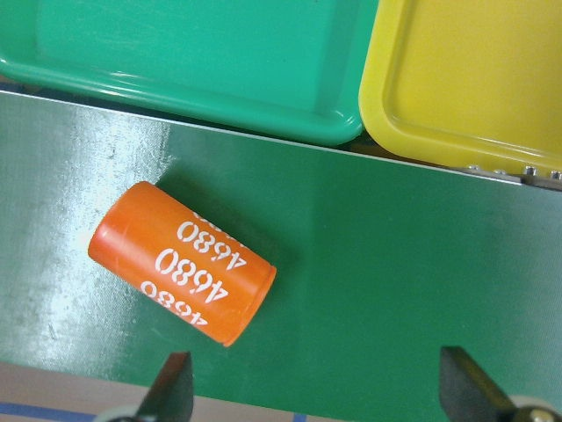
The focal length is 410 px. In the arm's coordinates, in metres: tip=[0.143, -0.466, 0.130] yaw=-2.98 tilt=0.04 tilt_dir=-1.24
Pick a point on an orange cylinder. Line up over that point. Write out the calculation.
Orange cylinder: at (151, 241)
Spot straight below the gripper: (305, 308)
Error right in the image: about -0.070 m
Error up in the image: about 0.044 m
Image right, in the arm's axes = (cos(yaw), sin(yaw)) = (cos(-2.98), sin(-2.98)) = (-0.987, -0.161)
Image up, in the arm's axes = (-sin(yaw), cos(yaw)) = (0.161, -0.987)
Move = error right * image right + error up * image up = -0.070 * (-0.987, -0.161) + 0.044 * (0.161, -0.987) = (0.076, -0.032) m
Goal = tip + move = (0.143, -0.466) + (0.076, -0.032) = (0.219, -0.498) m
Length of the move = sqrt(0.076^2 + (-0.032)^2) = 0.082 m
Lined up before the move (within 0.02 m)? 0.082 >= 0.02, so no
